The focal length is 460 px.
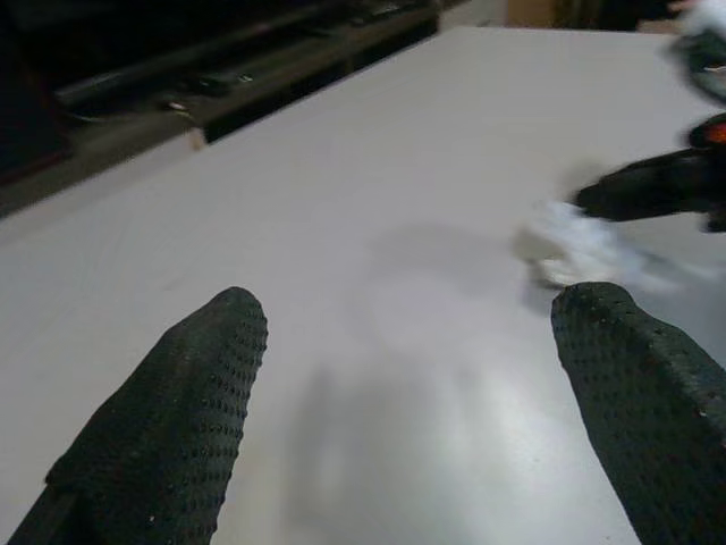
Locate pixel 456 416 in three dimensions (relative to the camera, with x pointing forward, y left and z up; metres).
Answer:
(0.222, -0.043, -0.068)

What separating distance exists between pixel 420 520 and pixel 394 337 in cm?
10.1

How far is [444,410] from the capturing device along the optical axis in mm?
225

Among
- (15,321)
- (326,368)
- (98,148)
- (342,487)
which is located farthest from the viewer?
(98,148)

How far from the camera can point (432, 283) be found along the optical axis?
296mm

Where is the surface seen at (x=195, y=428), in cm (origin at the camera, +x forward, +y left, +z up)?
(6.6, 2.5, -2.2)

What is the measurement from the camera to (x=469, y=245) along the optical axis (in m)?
0.319

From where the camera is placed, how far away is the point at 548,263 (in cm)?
29.1

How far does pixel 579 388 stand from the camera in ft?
0.295

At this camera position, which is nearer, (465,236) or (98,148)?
(465,236)

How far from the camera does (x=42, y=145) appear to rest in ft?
2.593

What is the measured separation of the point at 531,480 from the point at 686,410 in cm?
15.1

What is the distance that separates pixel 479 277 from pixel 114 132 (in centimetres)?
83.9

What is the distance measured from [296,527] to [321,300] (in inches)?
5.41

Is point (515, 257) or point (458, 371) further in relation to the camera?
point (515, 257)

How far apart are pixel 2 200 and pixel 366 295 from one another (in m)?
0.773

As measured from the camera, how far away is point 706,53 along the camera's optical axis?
0.186 meters

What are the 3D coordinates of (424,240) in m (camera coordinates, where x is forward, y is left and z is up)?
(0.332, -0.041, 0.024)

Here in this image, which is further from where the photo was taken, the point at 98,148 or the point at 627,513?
the point at 98,148

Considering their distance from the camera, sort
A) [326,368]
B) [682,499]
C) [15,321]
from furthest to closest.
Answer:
[15,321]
[326,368]
[682,499]

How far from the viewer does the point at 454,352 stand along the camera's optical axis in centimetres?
25.1

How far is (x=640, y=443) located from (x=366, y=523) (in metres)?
0.149

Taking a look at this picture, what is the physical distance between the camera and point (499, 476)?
0.646 ft
